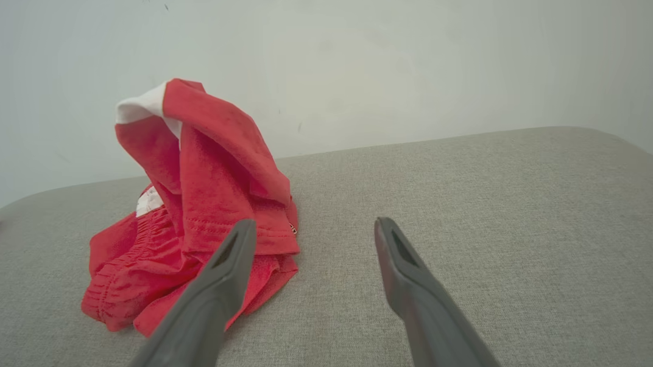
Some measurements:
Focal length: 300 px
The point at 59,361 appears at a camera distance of 7.8 inches.
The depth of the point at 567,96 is 21.3 inches.
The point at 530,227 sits 9.5 inches from the camera.
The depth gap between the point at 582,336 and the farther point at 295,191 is 7.7 inches.
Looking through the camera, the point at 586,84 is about 20.8 inches away.
